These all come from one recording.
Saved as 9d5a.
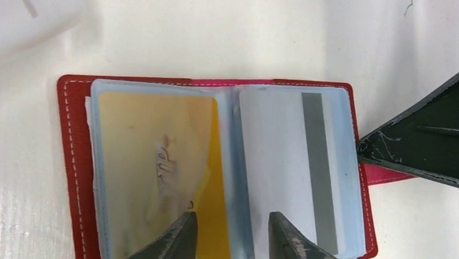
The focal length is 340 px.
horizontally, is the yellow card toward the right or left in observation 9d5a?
left
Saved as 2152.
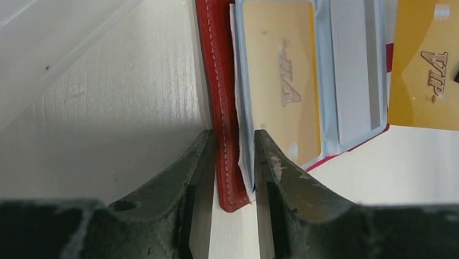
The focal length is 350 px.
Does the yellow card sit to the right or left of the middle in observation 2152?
right
